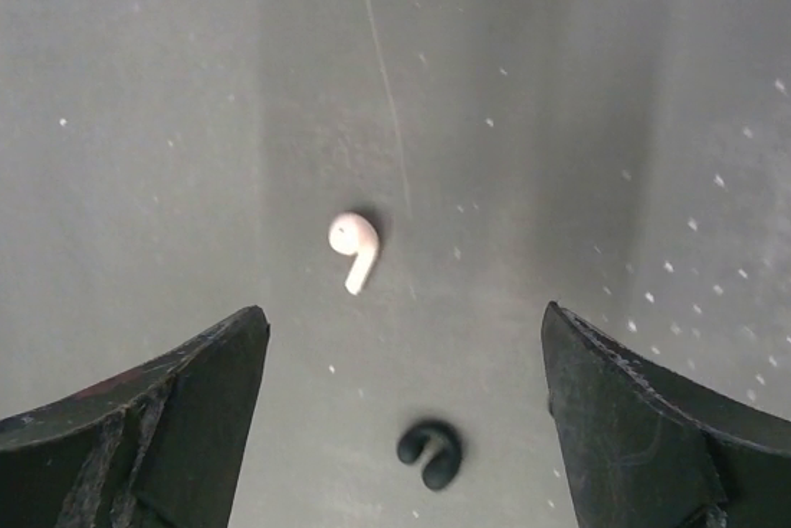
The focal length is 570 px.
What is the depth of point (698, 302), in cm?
17.9
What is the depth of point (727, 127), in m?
0.164
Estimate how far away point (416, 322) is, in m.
0.218
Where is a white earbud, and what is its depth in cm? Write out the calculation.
Position in the image: (353, 238)
Endpoints: (344, 213), (367, 277)
Span in pixels = √((367 − 344)² + (277 − 213)²) = 68 px
Real span ≈ 2.6 cm
Depth = focal length × real span / span in pixels = 570 × 2.6 / 68 = 21.8 cm
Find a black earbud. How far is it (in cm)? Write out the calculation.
Position in the image: (442, 468)
Endpoints: (410, 427), (456, 473)
Span in pixels = √((456 − 410)² + (473 − 427)²) = 65 px
Real span ≈ 2.5 cm
Depth = focal length × real span / span in pixels = 570 × 2.5 / 65 = 21.9 cm
